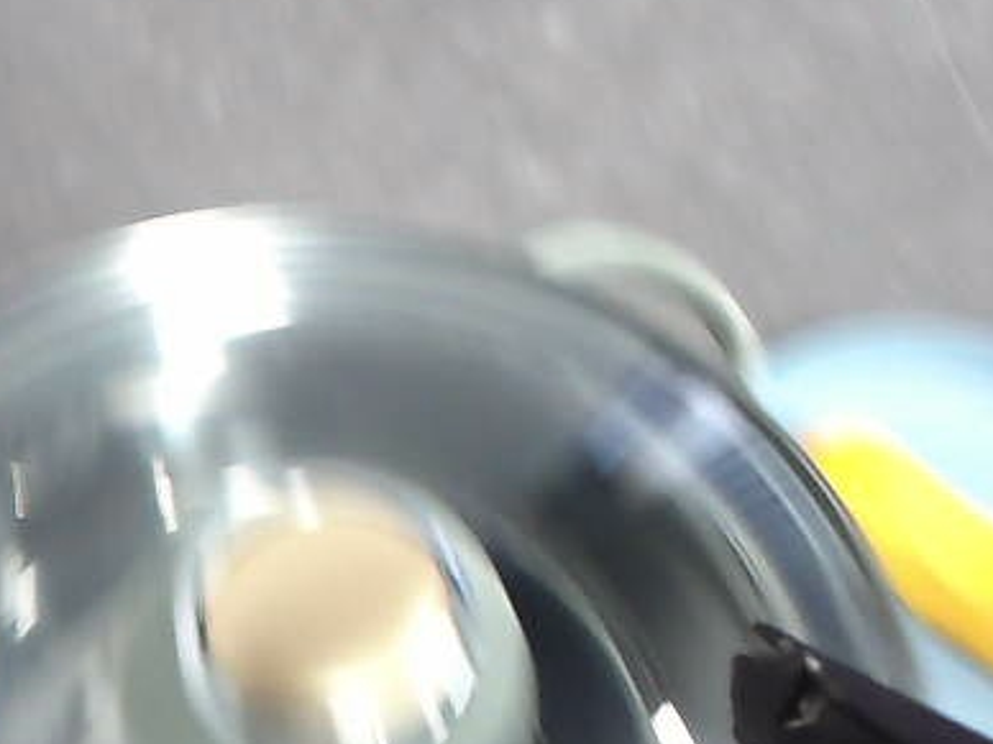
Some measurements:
Which direction, right or left, would the yellow corn travel in this view if relocated to the gripper's other side?
Left.
Does the lid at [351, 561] fall short of being as close to the camera as the yellow corn?
No.
An arm moving in from the image's right side grabs the first object it reaches horizontally. Which is it, the lid or the yellow corn?
The yellow corn.
